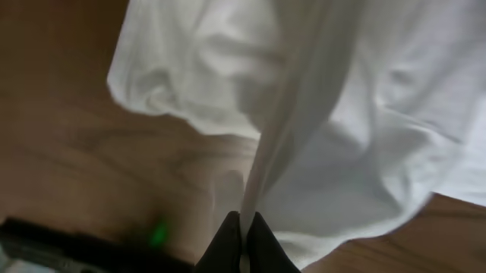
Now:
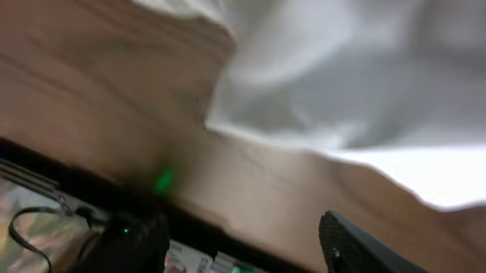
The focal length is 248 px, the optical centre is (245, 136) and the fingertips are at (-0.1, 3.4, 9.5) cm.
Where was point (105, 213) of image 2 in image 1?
[107, 272]
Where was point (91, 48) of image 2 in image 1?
[99, 136]
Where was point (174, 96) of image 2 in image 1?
[161, 163]
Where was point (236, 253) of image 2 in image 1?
out of view
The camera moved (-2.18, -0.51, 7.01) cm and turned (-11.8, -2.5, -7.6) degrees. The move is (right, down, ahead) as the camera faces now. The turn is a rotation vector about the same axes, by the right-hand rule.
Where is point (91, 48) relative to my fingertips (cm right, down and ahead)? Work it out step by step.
Same point in image 1: (99, 136)
Lens distortion: small
Corrected for the turn = (99, 136) rotated by (11.8, 2.5, 7.6) degrees = (114, 66)
Disparity in x = 114 - 91 = 23 px
Pixels from centre = 114 - 245 = -131 px
Depth = (focal length · move right - pixels from centre · move ahead) / disparity = (248 · (-2.18) - (-131) · 7.01) / 23 = (-540.64 - (-918.31)) / 23 = 377.67 / 23 = 16.4 cm
Right of the camera ≈ -10.3 cm
Down from the camera ≈ -6.0 cm
From the fingertips = (right, down, depth) - fingertips = (-10.3, -6.0, 16.4) - (-0.1, 3.4, 9.5) = (-10.2, -9.4, 6.9) cm
Between the fingers? no
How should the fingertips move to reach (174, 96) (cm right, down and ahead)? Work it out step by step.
Same point in image 1: (161, 163)
Lens distortion: small
Corrected for the turn = (161, 163) rotated by (11.8, 2.5, 7.6) degrees = (173, 101)
Disparity in y = 101 - 96 = 5 px, too small to triangulate
Depth by eye ≈ 17.8 cm
Right of the camera = (x - centre x) · depth / focal length = (174 - 245) · 17.8 / 248 = -5.1 cm
Down from the camera = (y - centre y) · depth / focal length = (96 - 136) · 17.8 / 248 = -2.9 cm
From the fingertips = (right, down, depth) - fingertips = (-5.1, -2.9, 17.8) - (-0.1, 3.4, 9.5) = (-5.0, -6.3, 8.3) cm
Between the fingers? no
